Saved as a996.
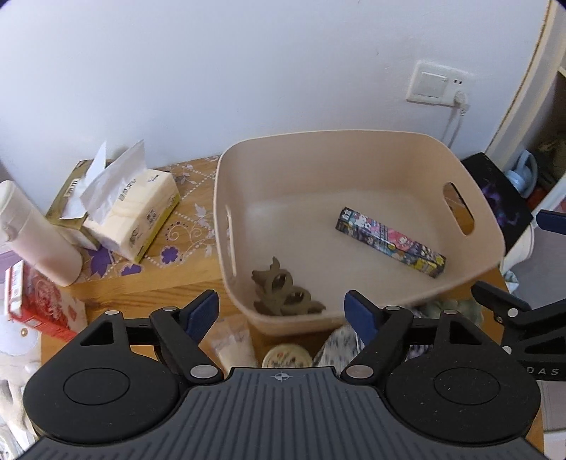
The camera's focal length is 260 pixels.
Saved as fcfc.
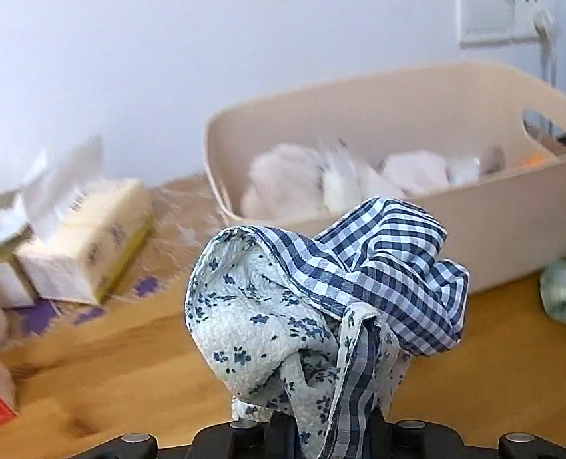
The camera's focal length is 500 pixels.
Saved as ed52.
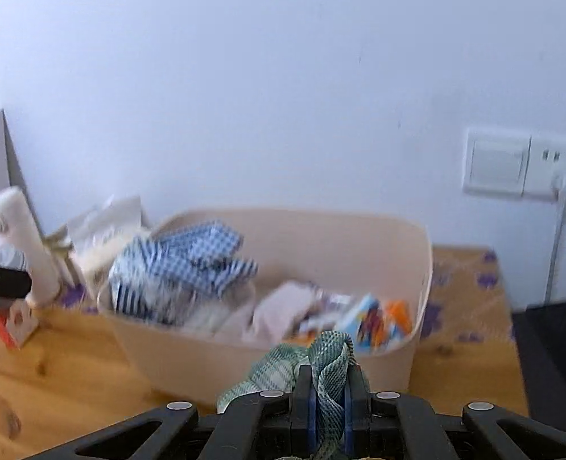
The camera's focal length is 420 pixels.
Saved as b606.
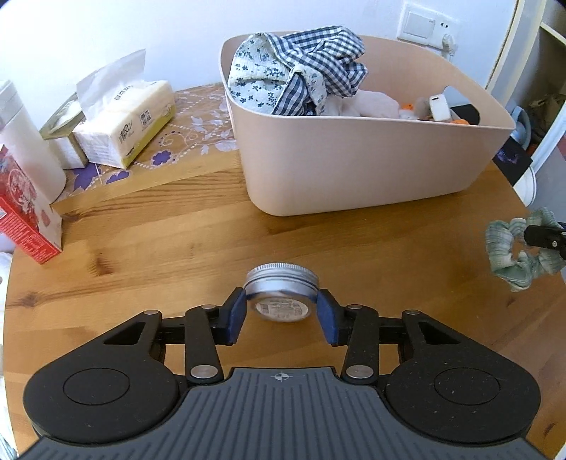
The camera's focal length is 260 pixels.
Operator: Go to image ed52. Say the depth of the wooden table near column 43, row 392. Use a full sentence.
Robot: The camera depth at the wooden table near column 43, row 392 is 42.8 cm.
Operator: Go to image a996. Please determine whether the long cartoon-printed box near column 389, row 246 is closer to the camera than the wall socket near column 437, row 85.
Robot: Yes.
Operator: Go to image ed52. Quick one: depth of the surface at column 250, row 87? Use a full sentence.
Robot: The depth of the surface at column 250, row 87 is 55.1 cm.
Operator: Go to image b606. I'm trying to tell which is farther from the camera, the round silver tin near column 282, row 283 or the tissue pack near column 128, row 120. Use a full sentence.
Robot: Comparing the round silver tin near column 282, row 283 with the tissue pack near column 128, row 120, the object at greater depth is the tissue pack.
